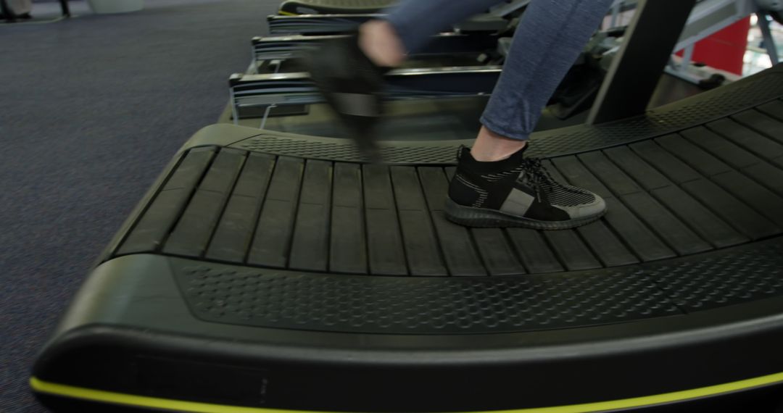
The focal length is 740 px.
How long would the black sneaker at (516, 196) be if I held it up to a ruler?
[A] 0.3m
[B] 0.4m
A
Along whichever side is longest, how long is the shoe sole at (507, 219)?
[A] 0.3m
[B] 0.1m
A
